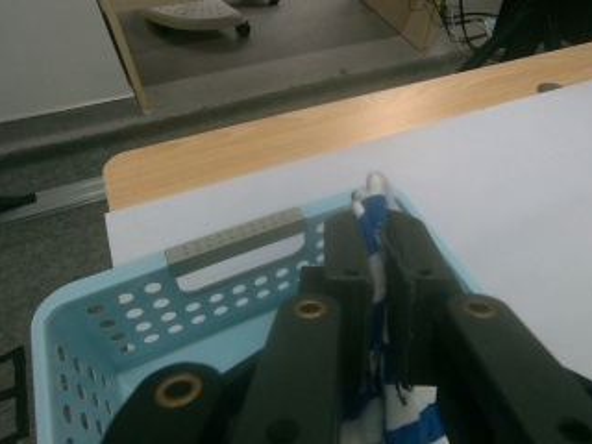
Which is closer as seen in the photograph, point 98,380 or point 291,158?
point 98,380

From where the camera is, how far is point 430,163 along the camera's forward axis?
0.385m

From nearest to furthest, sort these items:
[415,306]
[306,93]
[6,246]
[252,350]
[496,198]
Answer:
1. [415,306]
2. [252,350]
3. [496,198]
4. [6,246]
5. [306,93]

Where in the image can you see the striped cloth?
(380,209)

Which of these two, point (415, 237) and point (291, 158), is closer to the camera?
point (415, 237)

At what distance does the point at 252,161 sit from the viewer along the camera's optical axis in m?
0.412

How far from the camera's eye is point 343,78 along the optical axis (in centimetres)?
153.1

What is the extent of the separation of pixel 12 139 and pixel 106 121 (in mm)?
266

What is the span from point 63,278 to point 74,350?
36.21 inches

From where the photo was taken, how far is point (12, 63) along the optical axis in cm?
113.3

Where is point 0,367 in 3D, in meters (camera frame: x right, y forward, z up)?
(-0.617, 0.889, -0.305)

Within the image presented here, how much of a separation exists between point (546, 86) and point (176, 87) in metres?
1.266

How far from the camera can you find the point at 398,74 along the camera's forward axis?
1.550m

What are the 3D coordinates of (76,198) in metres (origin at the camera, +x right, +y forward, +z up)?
(-0.601, 1.151, 0.064)

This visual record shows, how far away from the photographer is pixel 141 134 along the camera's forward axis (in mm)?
1320

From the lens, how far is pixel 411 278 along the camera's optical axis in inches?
2.99

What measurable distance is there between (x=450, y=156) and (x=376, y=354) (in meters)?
0.348

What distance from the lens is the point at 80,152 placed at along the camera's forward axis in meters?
1.276
